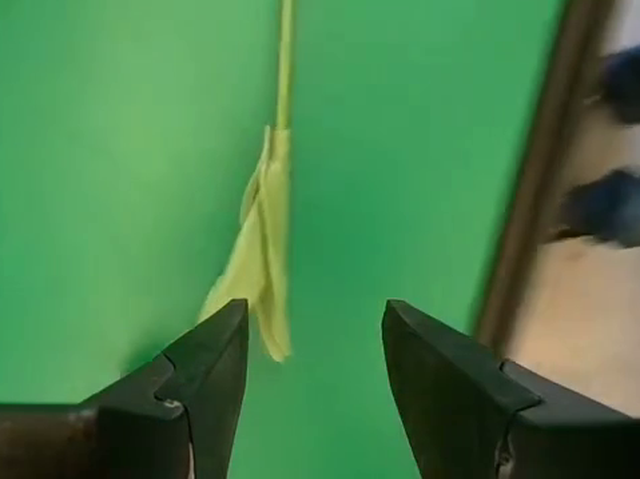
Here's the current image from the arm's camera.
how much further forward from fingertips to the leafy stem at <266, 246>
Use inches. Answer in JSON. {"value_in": 2.7}
